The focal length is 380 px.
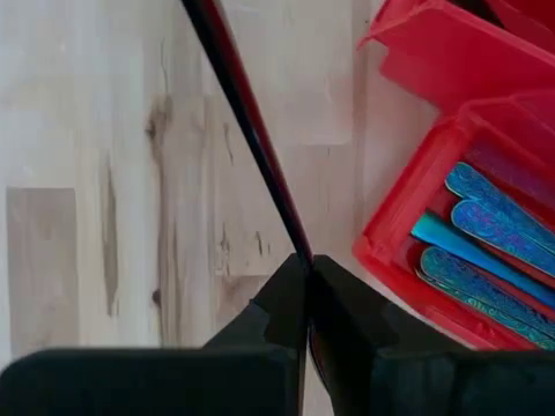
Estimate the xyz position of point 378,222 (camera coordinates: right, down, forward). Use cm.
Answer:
(5.5, 0.8, 20.4)

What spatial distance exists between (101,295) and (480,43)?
0.805 ft

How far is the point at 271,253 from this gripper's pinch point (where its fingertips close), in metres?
0.132

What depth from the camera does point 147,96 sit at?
234 millimetres

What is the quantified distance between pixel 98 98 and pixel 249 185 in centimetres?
10.9

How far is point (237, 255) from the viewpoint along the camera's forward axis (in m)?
0.240

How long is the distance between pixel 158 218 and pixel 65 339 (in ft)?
0.326

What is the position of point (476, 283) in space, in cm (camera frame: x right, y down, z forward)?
(12.8, 4.9, 24.0)

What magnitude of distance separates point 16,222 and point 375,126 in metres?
0.236

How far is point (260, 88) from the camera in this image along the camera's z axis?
236 millimetres

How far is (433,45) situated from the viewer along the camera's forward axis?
16.4 centimetres

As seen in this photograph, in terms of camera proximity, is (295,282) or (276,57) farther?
(276,57)

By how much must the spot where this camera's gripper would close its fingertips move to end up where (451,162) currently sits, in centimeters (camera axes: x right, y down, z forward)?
(7.9, -4.1, 8.1)

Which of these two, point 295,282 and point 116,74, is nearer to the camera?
point 295,282

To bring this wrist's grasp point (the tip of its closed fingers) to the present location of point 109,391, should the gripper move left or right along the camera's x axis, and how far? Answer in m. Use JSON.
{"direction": "left", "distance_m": 0.025}

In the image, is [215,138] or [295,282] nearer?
[295,282]

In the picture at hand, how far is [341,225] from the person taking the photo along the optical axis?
240 mm

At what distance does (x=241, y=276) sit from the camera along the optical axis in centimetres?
24.0

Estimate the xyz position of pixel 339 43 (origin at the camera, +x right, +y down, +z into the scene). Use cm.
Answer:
(3.9, -10.4, 23.6)

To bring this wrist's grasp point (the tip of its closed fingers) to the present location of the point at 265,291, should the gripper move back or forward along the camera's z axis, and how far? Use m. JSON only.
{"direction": "back", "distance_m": 0.030}

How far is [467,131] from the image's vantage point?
19.0 centimetres

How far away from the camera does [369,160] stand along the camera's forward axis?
23.9 centimetres

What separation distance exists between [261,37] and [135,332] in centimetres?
20.5

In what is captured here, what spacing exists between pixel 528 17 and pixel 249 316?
27.3 centimetres

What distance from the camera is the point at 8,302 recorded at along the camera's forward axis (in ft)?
0.782
